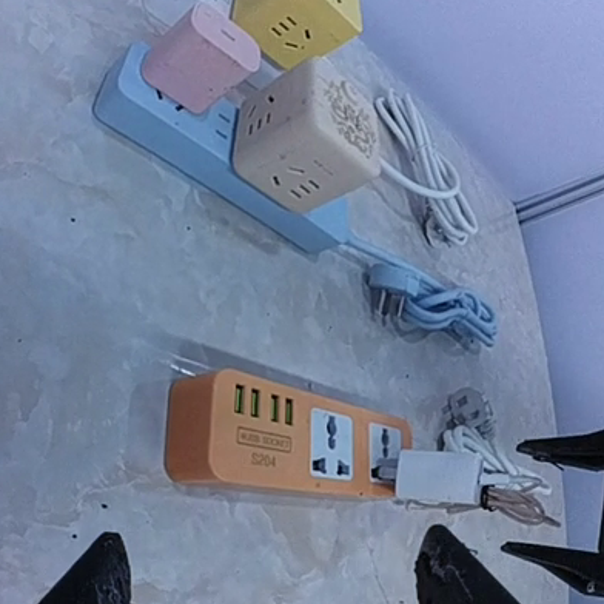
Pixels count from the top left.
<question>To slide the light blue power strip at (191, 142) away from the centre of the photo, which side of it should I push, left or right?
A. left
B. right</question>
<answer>B</answer>
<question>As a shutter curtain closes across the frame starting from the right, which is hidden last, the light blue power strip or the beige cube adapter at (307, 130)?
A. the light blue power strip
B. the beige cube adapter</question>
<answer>A</answer>
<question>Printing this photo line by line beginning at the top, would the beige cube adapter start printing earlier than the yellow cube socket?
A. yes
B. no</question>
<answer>B</answer>
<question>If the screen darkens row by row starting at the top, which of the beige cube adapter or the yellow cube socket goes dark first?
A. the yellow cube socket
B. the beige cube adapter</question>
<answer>A</answer>
